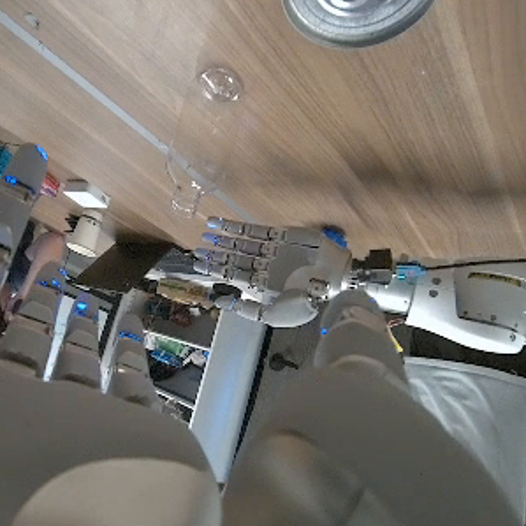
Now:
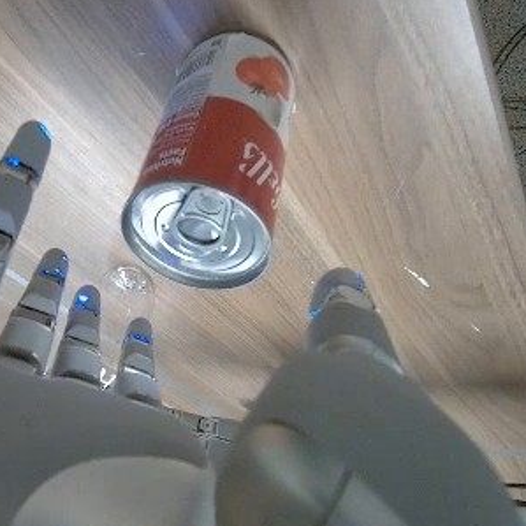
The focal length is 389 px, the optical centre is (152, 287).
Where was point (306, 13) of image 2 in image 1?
out of view
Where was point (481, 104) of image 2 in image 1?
out of view
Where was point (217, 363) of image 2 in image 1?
[290, 181]
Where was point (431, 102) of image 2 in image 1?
out of view
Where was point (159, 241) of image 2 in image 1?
out of view
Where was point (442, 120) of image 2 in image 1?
out of view
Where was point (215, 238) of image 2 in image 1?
out of view
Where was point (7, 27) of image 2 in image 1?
out of view
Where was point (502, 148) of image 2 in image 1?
out of view
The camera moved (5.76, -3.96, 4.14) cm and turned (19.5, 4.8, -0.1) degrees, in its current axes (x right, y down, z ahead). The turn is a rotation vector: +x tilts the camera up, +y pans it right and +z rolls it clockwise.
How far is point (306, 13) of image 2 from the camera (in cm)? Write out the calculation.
Match in image 1: out of view, so can't triangulate
Estimated depth ≈ 18.0 cm
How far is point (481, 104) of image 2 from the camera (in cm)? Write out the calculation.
Match in image 1: out of view, so can't triangulate
Estimated depth ≈ 19.1 cm
